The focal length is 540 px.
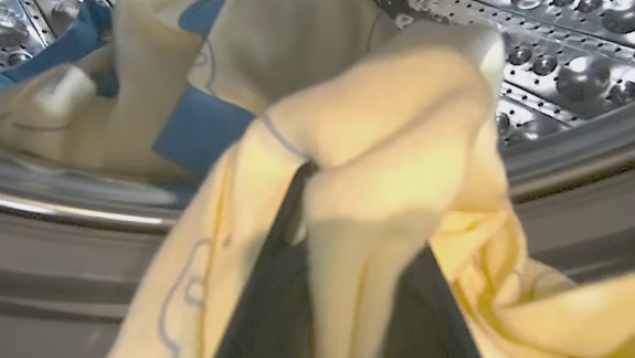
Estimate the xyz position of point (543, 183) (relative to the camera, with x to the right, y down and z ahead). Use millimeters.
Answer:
(67, 2, 158)

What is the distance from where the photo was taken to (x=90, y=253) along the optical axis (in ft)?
0.561

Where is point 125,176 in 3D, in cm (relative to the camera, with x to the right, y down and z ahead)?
(-6.7, -0.1, 19.7)

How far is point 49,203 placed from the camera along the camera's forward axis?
0.176 m

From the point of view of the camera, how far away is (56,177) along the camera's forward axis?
18.6 centimetres

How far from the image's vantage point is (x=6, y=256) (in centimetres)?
16.0

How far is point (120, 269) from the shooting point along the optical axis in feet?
0.557

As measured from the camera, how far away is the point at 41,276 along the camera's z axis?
0.528 ft

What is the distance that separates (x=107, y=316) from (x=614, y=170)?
14.5cm

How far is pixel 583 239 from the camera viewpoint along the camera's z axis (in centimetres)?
14.6

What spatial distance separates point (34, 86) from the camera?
0.198 metres

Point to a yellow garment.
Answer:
[408, 104]
